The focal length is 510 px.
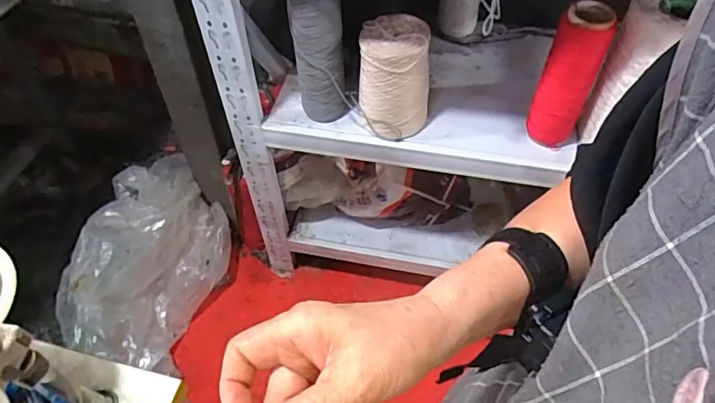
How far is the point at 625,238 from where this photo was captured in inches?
10.17

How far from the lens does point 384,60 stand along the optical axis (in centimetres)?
93.7

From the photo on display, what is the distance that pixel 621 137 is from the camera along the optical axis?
0.333 metres

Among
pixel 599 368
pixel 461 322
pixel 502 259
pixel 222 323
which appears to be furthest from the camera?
pixel 222 323

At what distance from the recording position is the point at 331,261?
5.068 feet

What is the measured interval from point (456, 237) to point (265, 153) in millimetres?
593

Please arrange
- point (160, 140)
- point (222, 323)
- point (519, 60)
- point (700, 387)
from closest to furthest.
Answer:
1. point (700, 387)
2. point (519, 60)
3. point (222, 323)
4. point (160, 140)

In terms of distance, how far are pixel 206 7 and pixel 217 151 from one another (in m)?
0.560

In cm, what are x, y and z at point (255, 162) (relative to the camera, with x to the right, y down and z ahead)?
(-24.0, -9.1, 119.4)

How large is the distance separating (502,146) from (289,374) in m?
0.878

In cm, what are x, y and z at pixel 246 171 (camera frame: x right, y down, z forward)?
(-27.1, -7.1, 124.0)

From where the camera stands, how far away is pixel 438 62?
1.236 m

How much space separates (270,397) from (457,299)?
12.0cm

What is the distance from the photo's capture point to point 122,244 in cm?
131.2

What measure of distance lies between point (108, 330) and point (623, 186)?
51.50 inches

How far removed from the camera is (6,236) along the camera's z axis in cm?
138.3

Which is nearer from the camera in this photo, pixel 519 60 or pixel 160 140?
pixel 519 60

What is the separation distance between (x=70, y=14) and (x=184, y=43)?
762mm

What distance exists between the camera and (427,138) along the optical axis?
1075mm

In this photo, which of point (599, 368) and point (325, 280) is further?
point (325, 280)

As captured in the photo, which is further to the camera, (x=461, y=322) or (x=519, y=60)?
(x=519, y=60)

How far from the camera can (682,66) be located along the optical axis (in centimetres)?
25.9

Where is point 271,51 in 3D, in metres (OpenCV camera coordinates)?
(-0.187, -0.325, 1.108)
